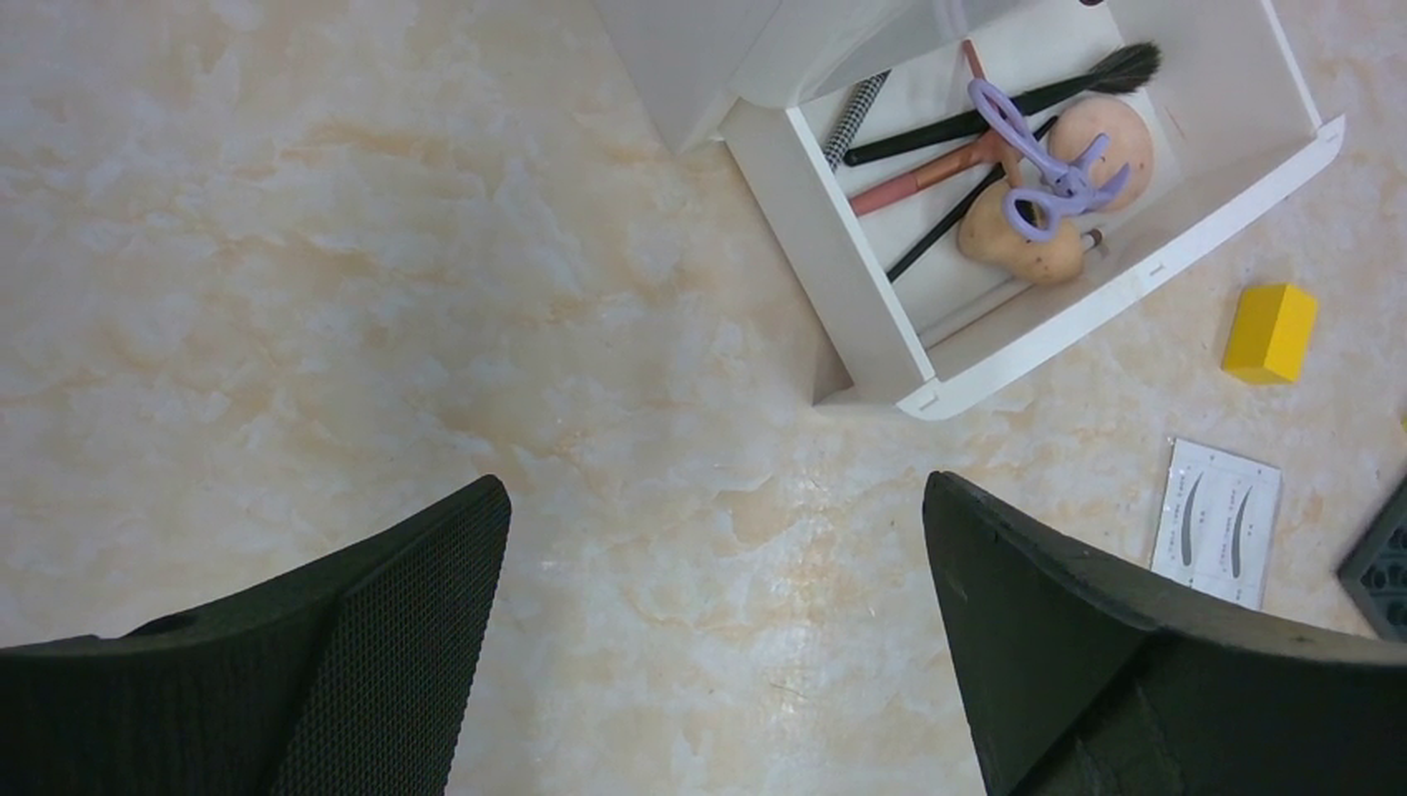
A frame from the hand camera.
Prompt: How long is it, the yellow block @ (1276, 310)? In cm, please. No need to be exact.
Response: 6 cm

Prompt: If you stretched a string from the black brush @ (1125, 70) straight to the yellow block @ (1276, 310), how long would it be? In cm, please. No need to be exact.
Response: 16 cm

